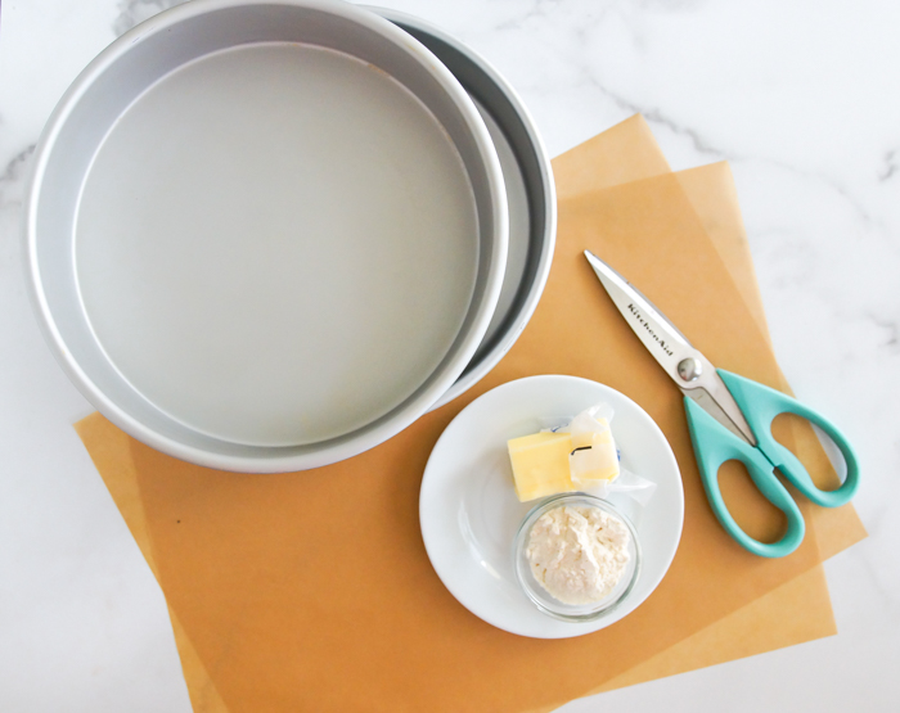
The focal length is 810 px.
need width of the butter pat at pixel <540, 464>
(Unit: cm)
3.8cm
need width of the small glass bowl at pixel <543, 594>
(Unit: cm)
7.2cm
need width of the glass bowl with shortening at pixel <576, 556>
(Unit: cm)
7.2cm
need width of the white ceramic plate at pixel <496, 514>
(Unit: cm)
15.0cm
distance camera the butter pat at pixel <540, 464>
(Unit: cm)
44.6cm
What is the direct line distance between the scissors at pixel <732, 420> and the butter pat at pixel <540, 464>, in cm?
12.3cm
Estimate how far from the lens the metal cake pan at pixel <521, 192> is. (Unit: cm)
43.7cm
how long the scissors at pixel <732, 420> in real life
(Unit: cm)
20.9cm
